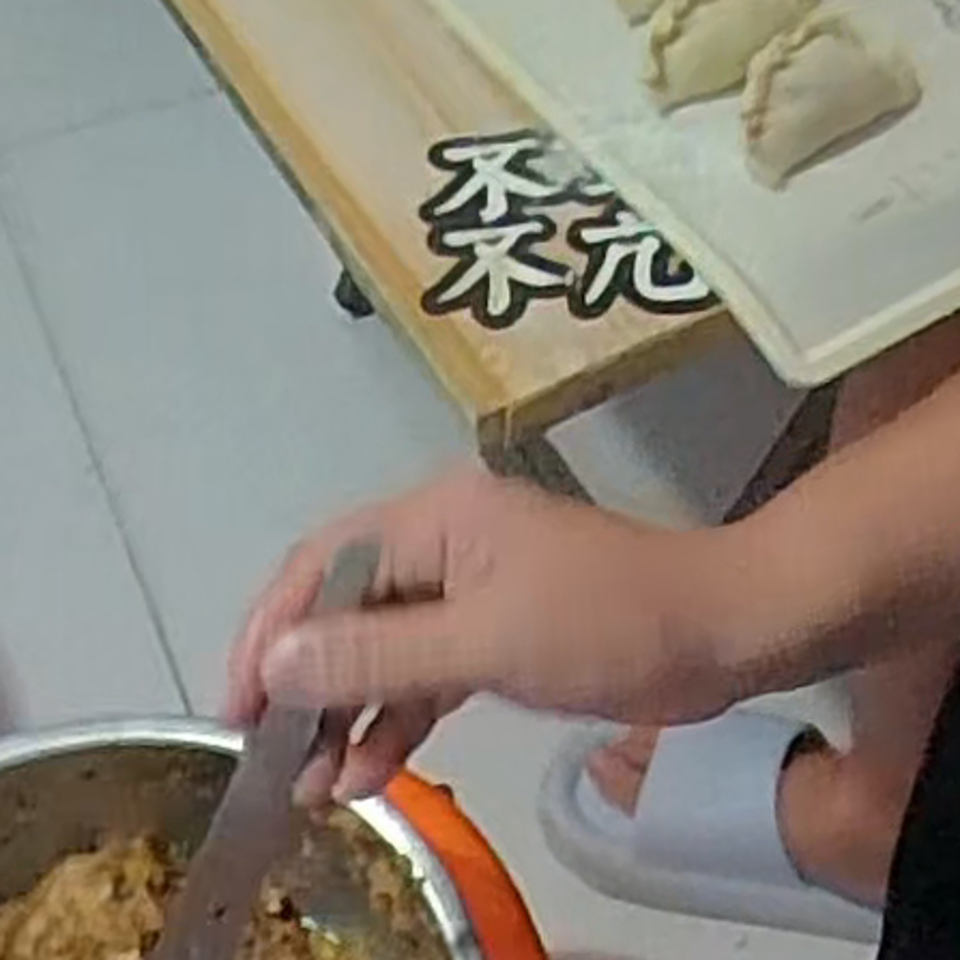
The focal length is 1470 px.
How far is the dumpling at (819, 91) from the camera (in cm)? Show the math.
Opposite edges: (747, 159), (913, 66)
Real size ≈ 5.2 cm
Apparent size = √((913 − 747)² + (159 − 66)²) = 190 px
Distance = focal length × real size / apparent size = 1470 × 5.2 / 190 = 40.2 cm
